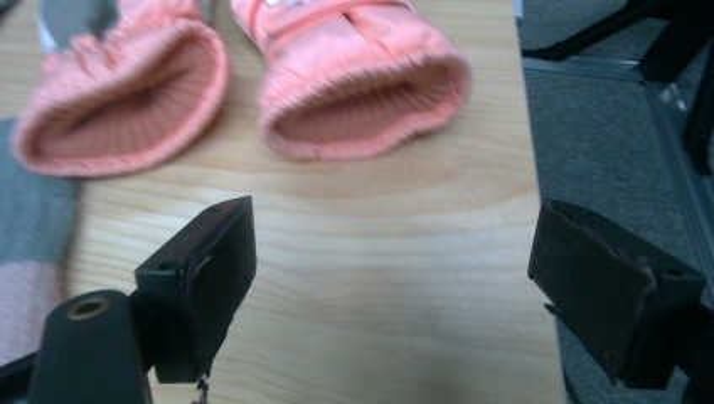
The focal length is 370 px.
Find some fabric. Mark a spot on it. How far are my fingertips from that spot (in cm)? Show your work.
Where the fingertips would meet: at (385, 229), depth: about 11.2 cm
Fabric: at (366, 88), depth: about 15.3 cm
Ahead = object depth - fingertip depth = 15.3 - 11.2 = 4.1 cm
Right of the fingertips: about -0.5 cm
Down from the fingertips: about -5.6 cm
Total distance = sqrt(ahead^2 + right^2 + down^2) = sqrt(4.1^2 + (-0.5)^2 + (-5.6)^2) = 7.0 cm
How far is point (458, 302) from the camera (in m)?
0.15
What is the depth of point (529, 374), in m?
0.13
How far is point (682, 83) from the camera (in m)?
1.06
